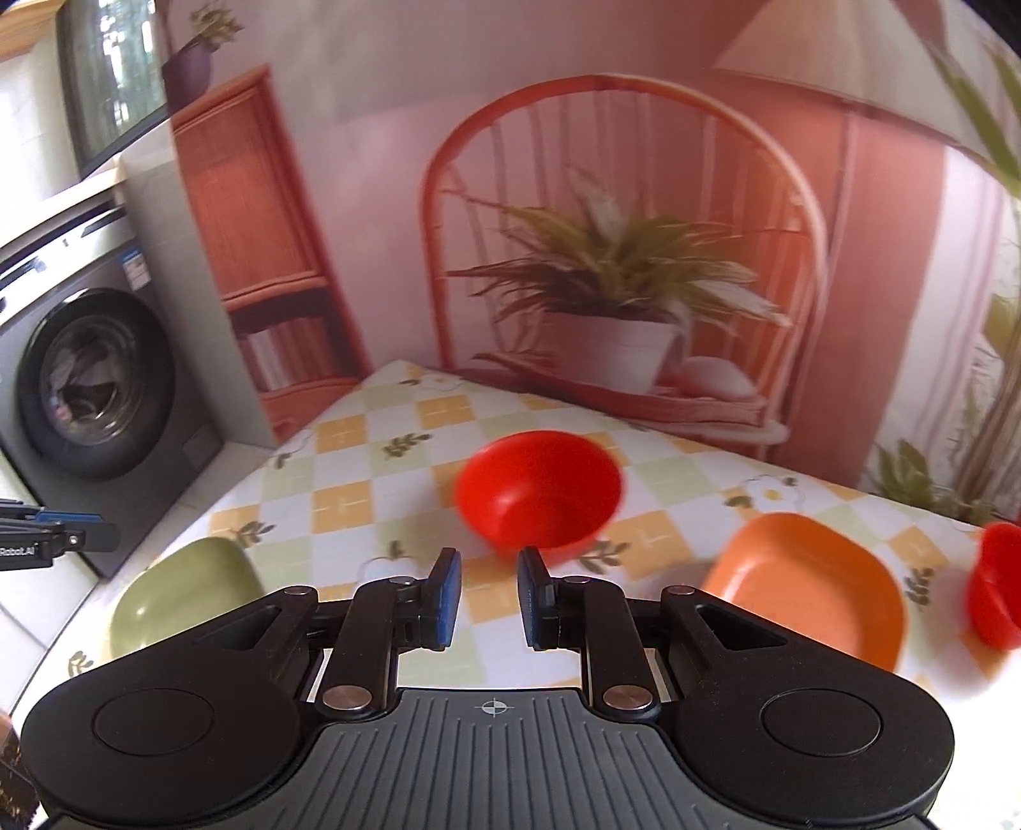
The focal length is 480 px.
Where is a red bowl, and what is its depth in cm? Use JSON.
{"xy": [544, 488], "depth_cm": 38.1}
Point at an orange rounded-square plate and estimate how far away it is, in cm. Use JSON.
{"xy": [785, 569], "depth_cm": 27.5}
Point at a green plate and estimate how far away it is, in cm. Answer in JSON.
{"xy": [203, 580], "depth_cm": 33.7}
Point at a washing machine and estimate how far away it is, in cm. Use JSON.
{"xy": [108, 428], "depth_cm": 96.6}
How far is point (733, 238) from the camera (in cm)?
36.4
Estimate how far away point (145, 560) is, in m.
1.048
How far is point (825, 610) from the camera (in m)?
0.252
